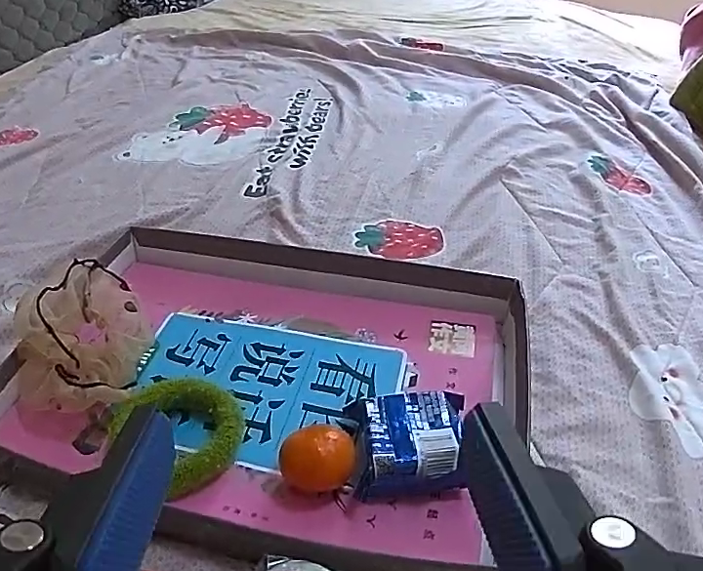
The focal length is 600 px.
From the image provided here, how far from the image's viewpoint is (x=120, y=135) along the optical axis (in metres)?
0.629

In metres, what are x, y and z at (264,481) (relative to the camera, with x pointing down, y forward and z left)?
(0.103, 0.301, 0.045)

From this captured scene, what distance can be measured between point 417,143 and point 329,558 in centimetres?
47.8

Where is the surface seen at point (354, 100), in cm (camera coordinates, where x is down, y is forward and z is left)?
(-22.7, 71.4, -0.5)

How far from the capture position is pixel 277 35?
35.38 inches

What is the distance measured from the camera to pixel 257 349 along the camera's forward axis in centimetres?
38.3

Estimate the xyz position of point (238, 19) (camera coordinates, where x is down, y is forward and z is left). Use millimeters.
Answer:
(-543, 1124, 227)

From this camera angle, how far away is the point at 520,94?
29.99 inches

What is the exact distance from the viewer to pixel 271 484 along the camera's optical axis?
0.300 metres

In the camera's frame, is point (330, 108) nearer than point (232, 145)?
No

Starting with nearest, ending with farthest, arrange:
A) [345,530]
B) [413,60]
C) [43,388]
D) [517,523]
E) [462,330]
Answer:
[517,523] < [345,530] < [43,388] < [462,330] < [413,60]

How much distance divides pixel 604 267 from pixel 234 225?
0.314 metres

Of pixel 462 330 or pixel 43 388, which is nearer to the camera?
pixel 43 388

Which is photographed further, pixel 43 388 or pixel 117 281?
pixel 117 281

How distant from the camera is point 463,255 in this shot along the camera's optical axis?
478mm

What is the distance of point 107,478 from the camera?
3.56 inches

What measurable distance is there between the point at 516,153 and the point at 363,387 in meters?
0.365

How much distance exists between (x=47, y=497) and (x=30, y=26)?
102.5 centimetres

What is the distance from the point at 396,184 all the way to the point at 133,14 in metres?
1.001

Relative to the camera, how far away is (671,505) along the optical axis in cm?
27.9

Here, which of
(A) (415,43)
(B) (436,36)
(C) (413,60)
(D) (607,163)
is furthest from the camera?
(B) (436,36)

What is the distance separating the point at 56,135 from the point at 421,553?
613 mm

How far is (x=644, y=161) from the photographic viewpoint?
619 millimetres
